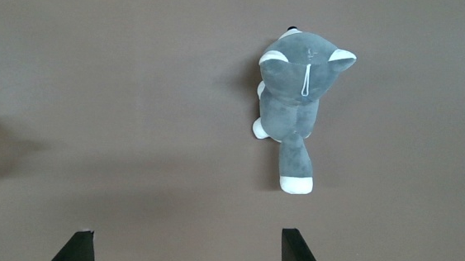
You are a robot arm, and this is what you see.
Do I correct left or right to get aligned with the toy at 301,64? Right.
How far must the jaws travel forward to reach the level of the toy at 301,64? About 0.307m.
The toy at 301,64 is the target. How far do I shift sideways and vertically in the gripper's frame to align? Right 0.146m and up 0.103m.
